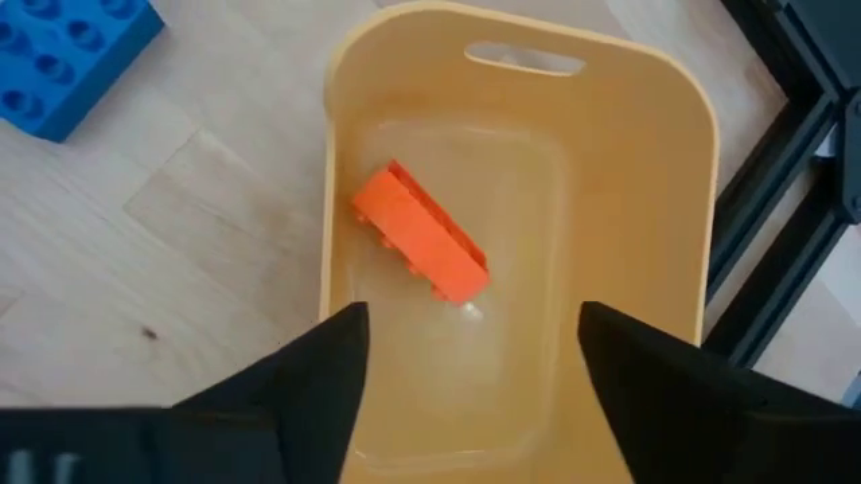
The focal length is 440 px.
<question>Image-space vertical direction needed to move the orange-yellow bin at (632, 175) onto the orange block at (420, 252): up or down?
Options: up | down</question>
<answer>down</answer>
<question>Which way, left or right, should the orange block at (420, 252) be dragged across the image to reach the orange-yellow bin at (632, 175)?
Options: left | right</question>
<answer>right</answer>
